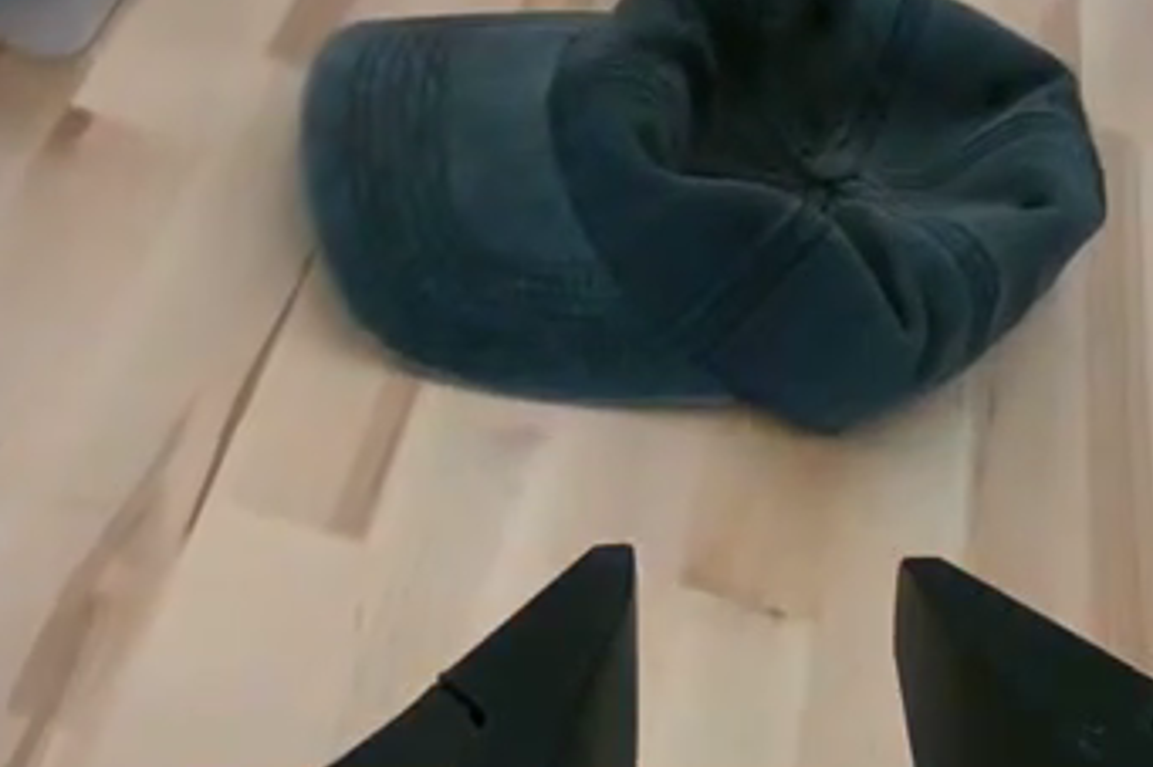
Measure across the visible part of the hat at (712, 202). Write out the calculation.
Real size ≈ 27.1 cm
Edge pixels: (337, 281), (1085, 125)
Apparent size = √((1085 - 337)² + (281 - 125)²) = 764 px
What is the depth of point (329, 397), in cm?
34.5
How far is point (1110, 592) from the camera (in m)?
0.387
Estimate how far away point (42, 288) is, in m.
0.331
